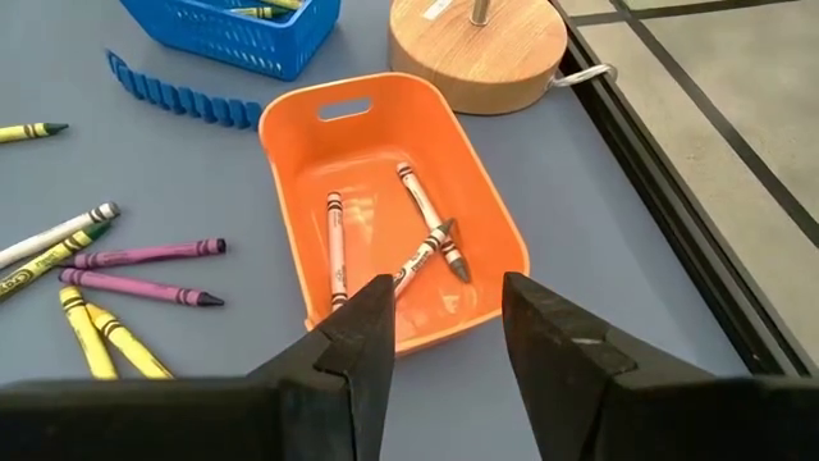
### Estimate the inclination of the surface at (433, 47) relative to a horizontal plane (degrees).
0 deg

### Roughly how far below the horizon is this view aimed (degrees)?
60 deg

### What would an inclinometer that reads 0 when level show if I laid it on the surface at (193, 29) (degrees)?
81 deg

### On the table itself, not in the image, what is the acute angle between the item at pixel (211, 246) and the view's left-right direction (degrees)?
9 deg

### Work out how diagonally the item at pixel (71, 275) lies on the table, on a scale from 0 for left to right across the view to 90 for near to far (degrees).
9 deg

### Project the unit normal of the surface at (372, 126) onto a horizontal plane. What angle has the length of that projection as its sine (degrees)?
79 deg

